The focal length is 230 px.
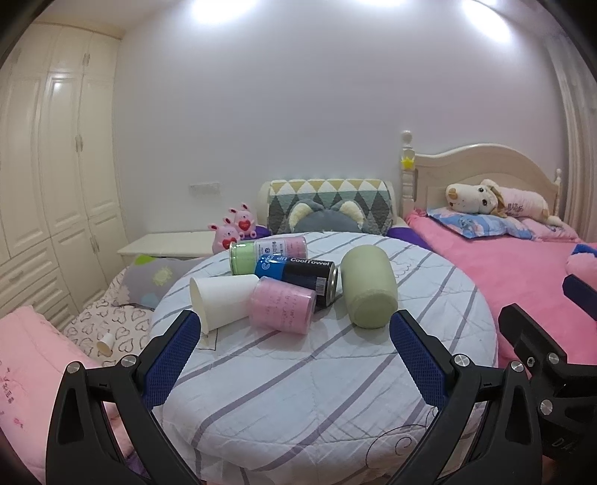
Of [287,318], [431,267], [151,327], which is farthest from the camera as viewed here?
[431,267]

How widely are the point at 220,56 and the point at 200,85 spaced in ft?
0.80

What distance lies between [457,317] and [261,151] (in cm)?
132.0

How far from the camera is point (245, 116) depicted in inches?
48.42

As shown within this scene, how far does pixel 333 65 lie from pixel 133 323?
1.75 m

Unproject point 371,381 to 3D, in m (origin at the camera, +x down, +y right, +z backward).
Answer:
(0.132, 0.076, -0.186)

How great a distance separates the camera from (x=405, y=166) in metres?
1.15

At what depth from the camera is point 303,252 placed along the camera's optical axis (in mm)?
387

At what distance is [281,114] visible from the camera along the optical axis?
119.9cm

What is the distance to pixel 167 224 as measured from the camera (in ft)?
5.25

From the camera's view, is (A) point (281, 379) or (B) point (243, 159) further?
(B) point (243, 159)

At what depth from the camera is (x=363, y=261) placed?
11.47 inches

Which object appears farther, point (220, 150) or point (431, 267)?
point (220, 150)

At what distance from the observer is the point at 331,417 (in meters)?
0.15

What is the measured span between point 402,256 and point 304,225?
655 mm

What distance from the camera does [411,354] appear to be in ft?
0.27

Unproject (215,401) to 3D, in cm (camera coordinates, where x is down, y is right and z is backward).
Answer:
(14.7, -7.3, -17.2)

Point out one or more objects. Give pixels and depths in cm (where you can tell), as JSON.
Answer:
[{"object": "round striped table", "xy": [317, 373], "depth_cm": 20.5}, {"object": "pink canister", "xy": [283, 309], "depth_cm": 24.8}, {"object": "pink bed", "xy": [503, 269]}, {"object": "pale green cup", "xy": [368, 289], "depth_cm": 25.0}, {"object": "white paper cup", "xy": [220, 302], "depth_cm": 25.7}, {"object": "plush dog", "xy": [481, 197], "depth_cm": 95.1}]
